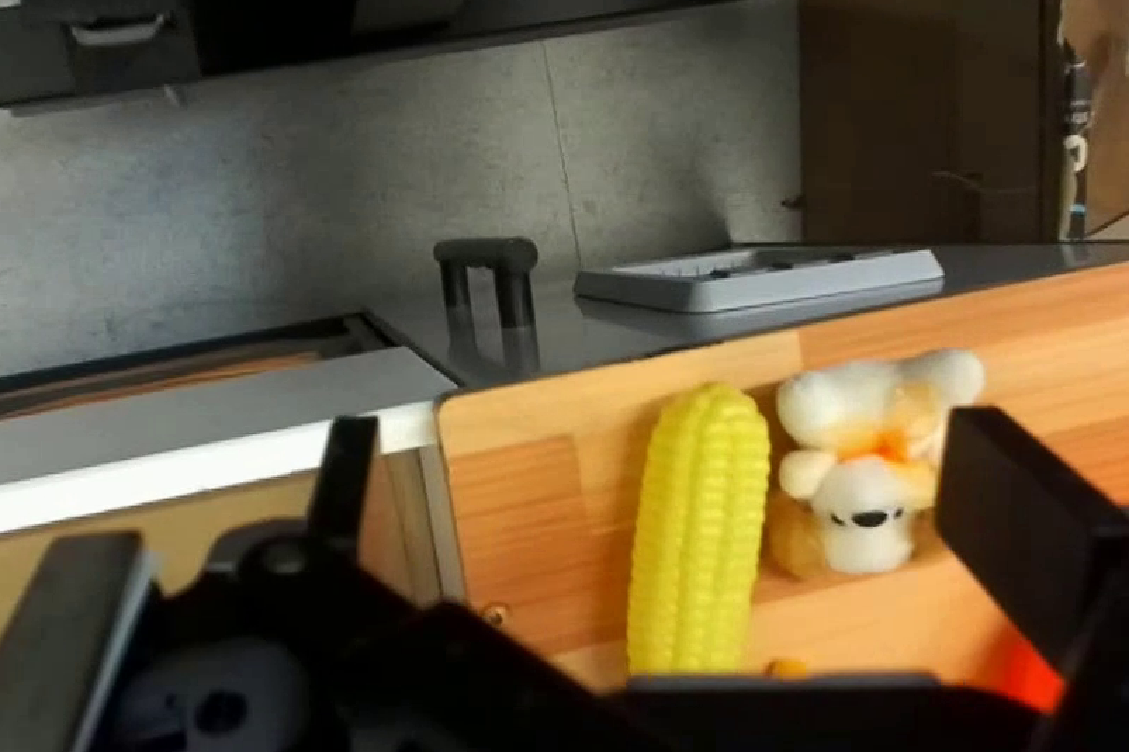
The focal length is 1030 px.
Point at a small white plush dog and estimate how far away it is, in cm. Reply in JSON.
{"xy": [862, 411], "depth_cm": 25.7}
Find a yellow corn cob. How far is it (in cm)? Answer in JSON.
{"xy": [706, 474], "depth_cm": 25.6}
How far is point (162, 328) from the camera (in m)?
0.851
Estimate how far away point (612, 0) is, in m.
0.851
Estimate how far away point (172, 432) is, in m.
0.312
